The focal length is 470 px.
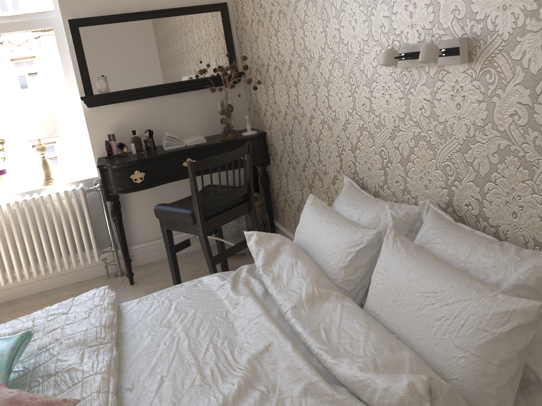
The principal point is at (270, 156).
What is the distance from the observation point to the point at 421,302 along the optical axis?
117cm

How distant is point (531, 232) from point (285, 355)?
719 millimetres

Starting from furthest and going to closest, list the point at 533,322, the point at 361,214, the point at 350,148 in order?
1. the point at 350,148
2. the point at 361,214
3. the point at 533,322

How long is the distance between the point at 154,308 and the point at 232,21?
7.40ft

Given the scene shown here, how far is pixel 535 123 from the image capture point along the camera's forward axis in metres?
1.14

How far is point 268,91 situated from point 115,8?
45.6 inches

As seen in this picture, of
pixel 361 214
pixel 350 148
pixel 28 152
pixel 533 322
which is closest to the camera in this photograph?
pixel 533 322

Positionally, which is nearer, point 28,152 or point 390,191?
point 390,191

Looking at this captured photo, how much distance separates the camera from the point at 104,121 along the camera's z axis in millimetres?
3153

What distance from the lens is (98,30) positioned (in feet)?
10.0

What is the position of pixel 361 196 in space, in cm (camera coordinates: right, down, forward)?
(36, 16, 184)

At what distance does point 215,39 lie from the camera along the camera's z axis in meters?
3.32

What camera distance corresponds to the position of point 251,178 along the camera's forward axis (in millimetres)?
2677

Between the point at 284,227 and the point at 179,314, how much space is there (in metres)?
1.67

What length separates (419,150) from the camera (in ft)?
5.24

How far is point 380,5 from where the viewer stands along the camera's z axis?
1635mm

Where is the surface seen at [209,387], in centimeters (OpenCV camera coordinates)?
(-16, 60, 122)

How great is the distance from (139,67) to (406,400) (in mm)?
2764

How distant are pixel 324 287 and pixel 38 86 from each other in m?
2.39

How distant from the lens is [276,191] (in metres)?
3.23

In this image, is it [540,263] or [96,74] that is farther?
[96,74]

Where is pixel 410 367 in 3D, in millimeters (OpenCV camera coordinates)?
(310, 469, 1034)

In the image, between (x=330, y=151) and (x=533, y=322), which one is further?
(x=330, y=151)
